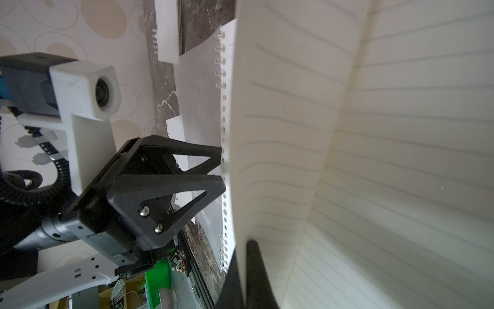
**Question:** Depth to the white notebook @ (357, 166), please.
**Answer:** I'd say 81 mm.

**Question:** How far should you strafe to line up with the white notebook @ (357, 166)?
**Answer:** It's 52 mm to the right.

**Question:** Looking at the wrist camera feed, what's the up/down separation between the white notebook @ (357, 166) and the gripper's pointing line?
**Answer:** Around 46 mm up, I think.

